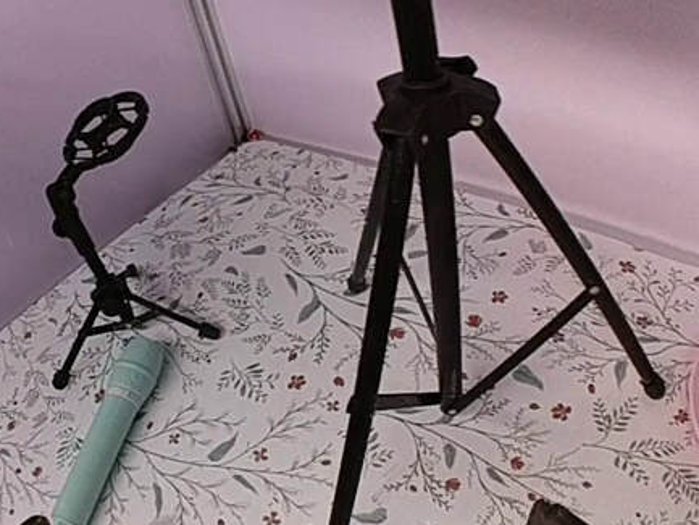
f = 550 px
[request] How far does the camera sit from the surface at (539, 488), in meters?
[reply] It's roughly 0.38 meters from the lens.
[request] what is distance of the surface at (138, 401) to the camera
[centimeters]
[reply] Roughly 48 centimeters.
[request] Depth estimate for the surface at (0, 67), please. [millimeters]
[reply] It's 580 millimeters away.
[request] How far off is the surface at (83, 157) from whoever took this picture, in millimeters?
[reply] 496 millimeters, roughly.
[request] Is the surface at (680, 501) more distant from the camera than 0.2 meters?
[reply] Yes.
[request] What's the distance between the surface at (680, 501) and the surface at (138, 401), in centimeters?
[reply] I get 48 centimeters.
